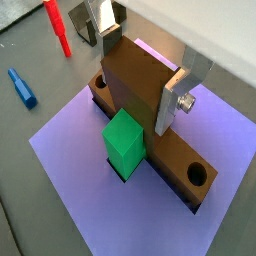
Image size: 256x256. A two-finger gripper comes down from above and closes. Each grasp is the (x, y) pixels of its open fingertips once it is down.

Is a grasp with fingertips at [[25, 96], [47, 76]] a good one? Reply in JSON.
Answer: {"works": false, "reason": "finger_hits_object"}

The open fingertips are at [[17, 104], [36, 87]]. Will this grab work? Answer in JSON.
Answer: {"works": true}

